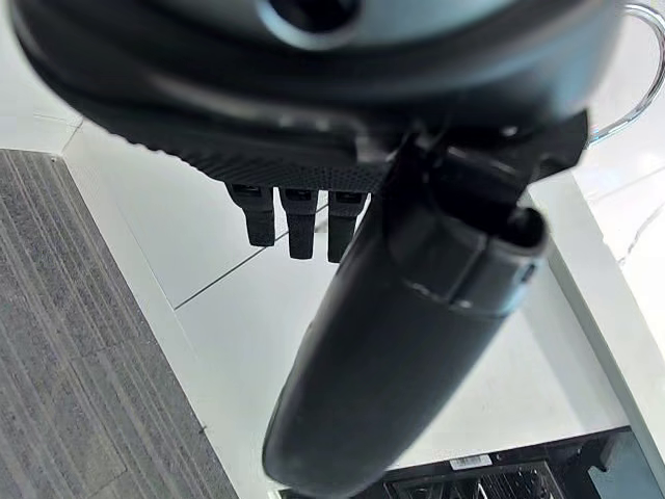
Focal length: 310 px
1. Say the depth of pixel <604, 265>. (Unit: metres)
0.331 metres
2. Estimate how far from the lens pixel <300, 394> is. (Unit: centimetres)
7.6 centimetres
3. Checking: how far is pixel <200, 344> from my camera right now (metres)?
0.718 metres
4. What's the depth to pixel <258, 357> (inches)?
25.3 inches
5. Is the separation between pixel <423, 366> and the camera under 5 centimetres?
No
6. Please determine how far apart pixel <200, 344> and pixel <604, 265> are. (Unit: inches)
29.2 inches
